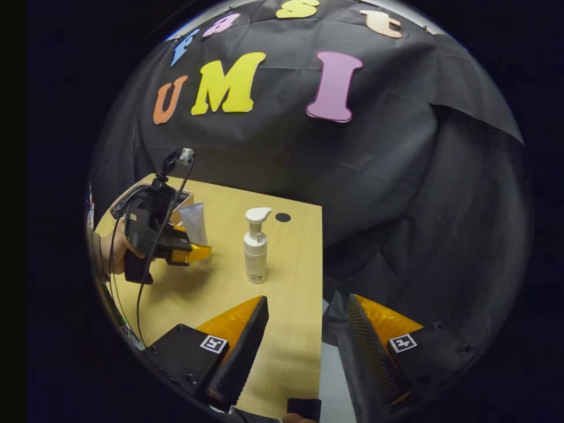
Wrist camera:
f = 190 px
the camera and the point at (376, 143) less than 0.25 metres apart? No
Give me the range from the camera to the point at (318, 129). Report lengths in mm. Around 646 millimetres.
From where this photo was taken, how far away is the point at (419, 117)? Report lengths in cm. Close to 53.0 centimetres.
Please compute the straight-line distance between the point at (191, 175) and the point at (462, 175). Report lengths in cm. My estimate is 114.2 centimetres.
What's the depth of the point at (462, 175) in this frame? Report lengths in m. Somewhere near 0.456 metres.
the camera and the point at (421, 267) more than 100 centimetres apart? No
